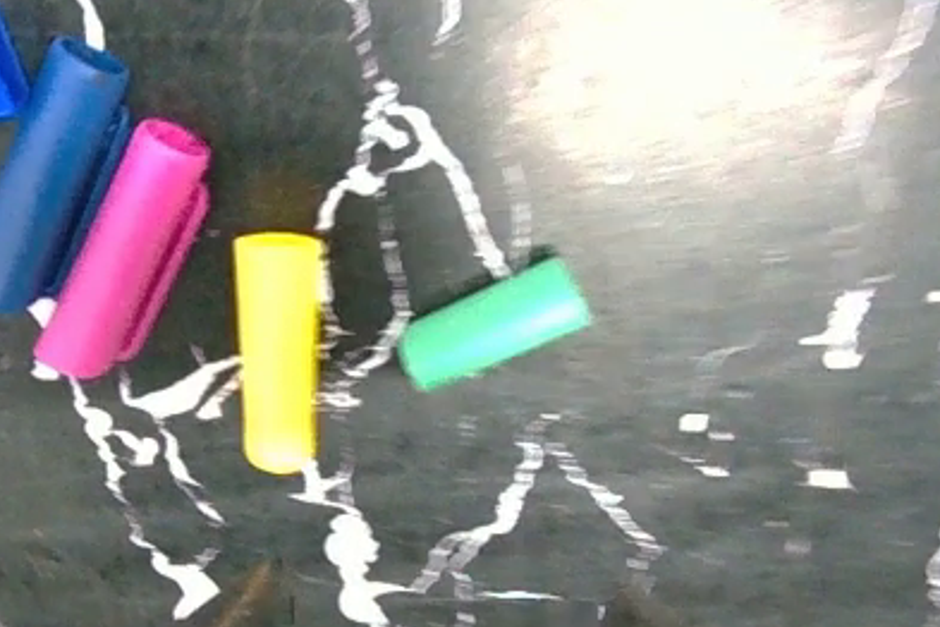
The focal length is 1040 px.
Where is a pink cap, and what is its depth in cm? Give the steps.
Location: (154, 207)
Edge pixels: (86, 234), (175, 275)
Size in the image = sqrt((175 - 86)**2 + (275 - 234)**2) = 98 px
True size ~ 1.5 cm
Depth = focal length * true size / size in the image = 1040 * 1.5 / 98 = 15.9 cm
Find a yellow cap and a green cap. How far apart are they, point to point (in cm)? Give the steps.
Yellow cap: at (281, 259), depth ~ 15.5 cm
Green cap: at (527, 309), depth ~ 17.1 cm
Offset across the image ~ 3.8 cm
Depth offset = 17.1 - 15.5 = 1.6 cm
Straight-line distance = sqrt(offset across the image**2 + depth offset**2) = sqrt(3.8**2 + 1.6**2) = 4.1 cm
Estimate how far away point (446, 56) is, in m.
0.15
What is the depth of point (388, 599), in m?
0.21
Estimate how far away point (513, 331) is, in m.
0.17
